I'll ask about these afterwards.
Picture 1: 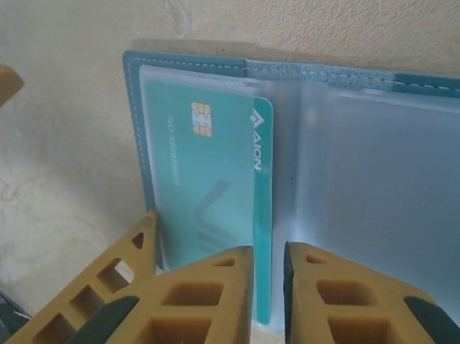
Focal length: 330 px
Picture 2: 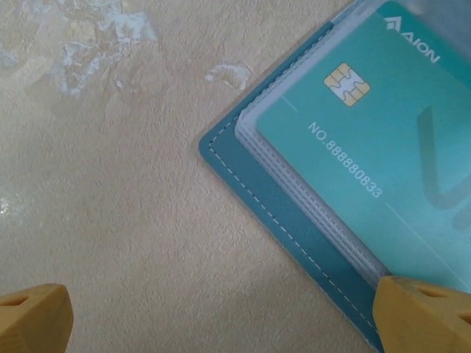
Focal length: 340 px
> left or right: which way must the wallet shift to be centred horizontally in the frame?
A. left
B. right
A
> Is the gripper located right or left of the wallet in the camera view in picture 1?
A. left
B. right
A
